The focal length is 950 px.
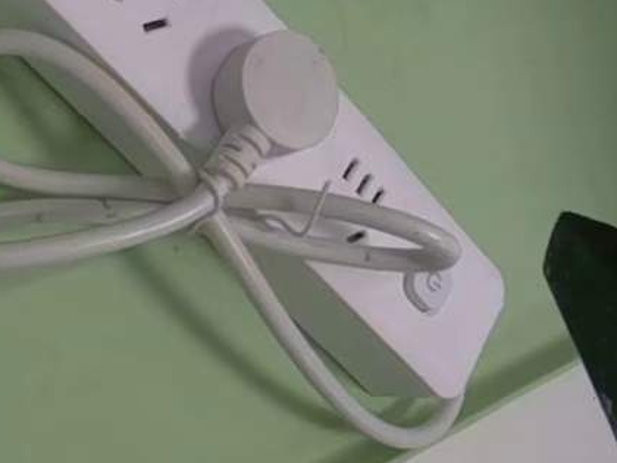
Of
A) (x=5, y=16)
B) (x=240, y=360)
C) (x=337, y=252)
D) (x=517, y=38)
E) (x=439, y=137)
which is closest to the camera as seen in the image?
(x=5, y=16)

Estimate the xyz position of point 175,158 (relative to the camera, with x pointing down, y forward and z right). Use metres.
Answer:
(-0.018, 0.231, -0.033)

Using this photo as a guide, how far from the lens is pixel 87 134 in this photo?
0.254 meters

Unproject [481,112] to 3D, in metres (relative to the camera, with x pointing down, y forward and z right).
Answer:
(-0.043, 0.364, 0.060)

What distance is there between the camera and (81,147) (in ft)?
0.828

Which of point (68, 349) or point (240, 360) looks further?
point (240, 360)

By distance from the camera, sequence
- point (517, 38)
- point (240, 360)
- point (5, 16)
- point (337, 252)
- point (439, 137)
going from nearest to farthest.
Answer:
1. point (5, 16)
2. point (337, 252)
3. point (240, 360)
4. point (439, 137)
5. point (517, 38)

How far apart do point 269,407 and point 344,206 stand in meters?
0.078

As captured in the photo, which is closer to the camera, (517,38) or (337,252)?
(337,252)

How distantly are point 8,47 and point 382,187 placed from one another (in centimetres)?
11.6

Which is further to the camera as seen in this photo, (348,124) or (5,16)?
(348,124)

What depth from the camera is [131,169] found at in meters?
0.260

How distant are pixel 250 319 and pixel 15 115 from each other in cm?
9.5

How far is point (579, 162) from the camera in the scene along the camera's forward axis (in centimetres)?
40.1

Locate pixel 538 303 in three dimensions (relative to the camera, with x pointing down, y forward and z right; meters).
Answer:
(0.027, 0.377, 0.083)

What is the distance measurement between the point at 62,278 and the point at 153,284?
0.094 ft

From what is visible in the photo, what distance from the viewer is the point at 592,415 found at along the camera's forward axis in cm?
39.9

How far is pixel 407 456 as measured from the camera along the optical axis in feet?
1.025

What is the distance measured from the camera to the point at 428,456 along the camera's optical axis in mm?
337

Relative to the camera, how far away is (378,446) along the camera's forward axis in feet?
1.036

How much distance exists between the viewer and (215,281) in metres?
0.281

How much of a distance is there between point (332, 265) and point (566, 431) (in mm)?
163

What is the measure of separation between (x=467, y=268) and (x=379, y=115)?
0.061m
